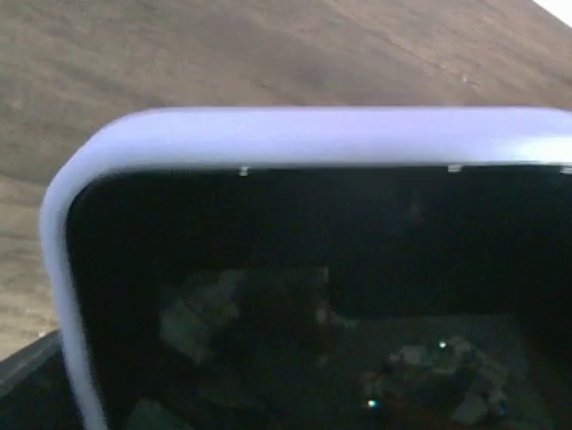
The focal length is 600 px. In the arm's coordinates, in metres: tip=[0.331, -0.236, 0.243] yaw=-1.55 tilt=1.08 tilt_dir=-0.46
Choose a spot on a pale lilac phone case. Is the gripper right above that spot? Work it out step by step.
Pale lilac phone case: pixel (346, 138)
Spot straight below the gripper: (355, 361)
Error right in the image ≈ -0.026 m
Error up in the image ≈ 0.020 m
Image right, in the arm's axes = (cos(yaw), sin(yaw)) = (cos(-1.55), sin(-1.55)) = (0.021, -1.000)
Image up, in the arm's axes = (-sin(yaw), cos(yaw)) = (1.000, 0.021)
Move = error right × image right + error up × image up = -0.026 × (0.021, -1.000) + 0.020 × (1.000, 0.021) = (0.019, 0.026) m
New position = tip + move = (0.331, -0.236) + (0.019, 0.026) = (0.350, -0.210) m
Distance to move = √(0.019² + 0.026²) = 0.032 m
Lined up (within 0.02 m)? 0.032 ≥ 0.02, so no
